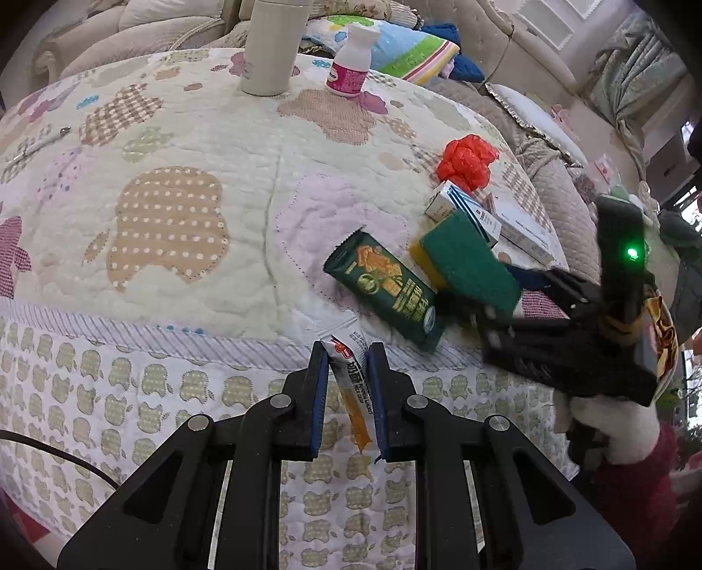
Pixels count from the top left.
(1) distance camera the point at 461,446
Write numbers in words.
Solution: Six centimetres
(2) What's the straight distance from the point at 547,449 over to the point at 328,251? Write numbers in words.
Solution: Twenty-nine centimetres
(3) What is the depth value of the point at 328,251? Write numbers in words.
Solution: Nineteen centimetres
(4) Checking: how far is the point at 267,295 from my camera right now? Write numbers in words.
Solution: Seventeen centimetres
(5) Say which is nearer to the lens: the point at 522,403 or the point at 138,361.
Solution: The point at 138,361
